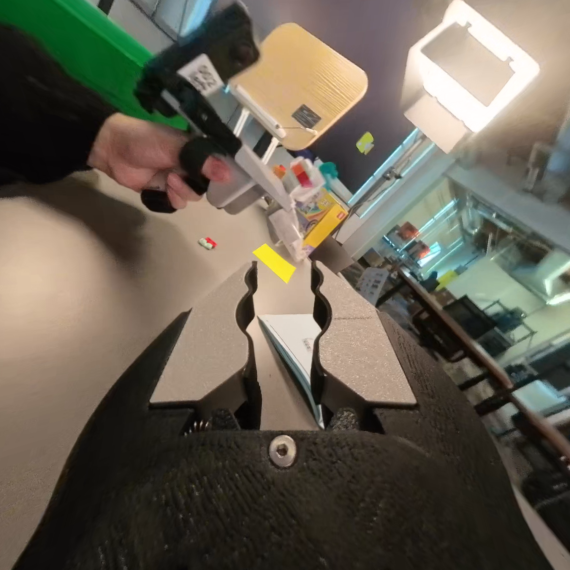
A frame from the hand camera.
- More than 0.2 m between the camera and the point at <482, 57>?
A) No
B) Yes
- B) Yes
- Give me the direct distance from the point at <482, 57> to the point at <164, 342>.
A) 0.705 m
B) 1.516 m
- A) 0.705 m
- What is the true 3D distance from the point at <563, 534> to the small white-and-red brick assembly near <207, 243>?
A) 10.497 m
B) 4.800 m
C) 22.957 m
D) 2.195 m
- D) 2.195 m
